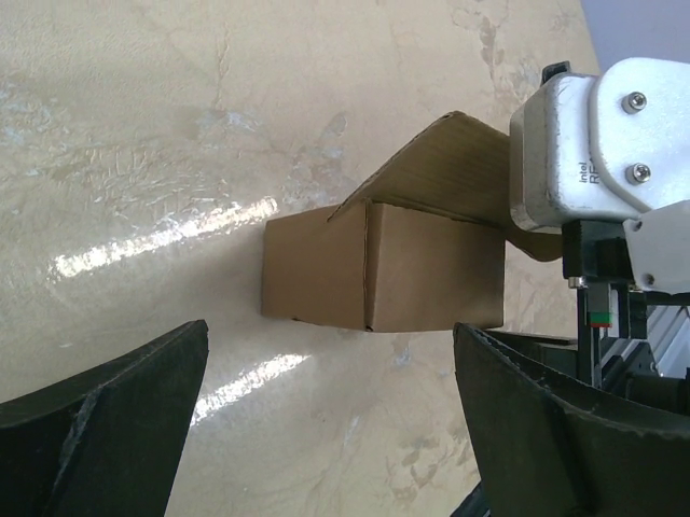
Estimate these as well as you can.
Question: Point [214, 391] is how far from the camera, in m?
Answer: In this image, the depth of point [214, 391] is roughly 0.245 m.

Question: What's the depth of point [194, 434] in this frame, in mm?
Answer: Along the camera's viewing axis, point [194, 434] is 236 mm out.

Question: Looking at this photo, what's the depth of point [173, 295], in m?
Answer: Point [173, 295] has a depth from the camera of 0.238 m.

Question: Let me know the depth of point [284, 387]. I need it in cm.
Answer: Point [284, 387] has a depth from the camera of 27.2 cm.

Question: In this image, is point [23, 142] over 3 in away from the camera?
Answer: Yep.

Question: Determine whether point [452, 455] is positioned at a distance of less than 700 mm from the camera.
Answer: Yep.

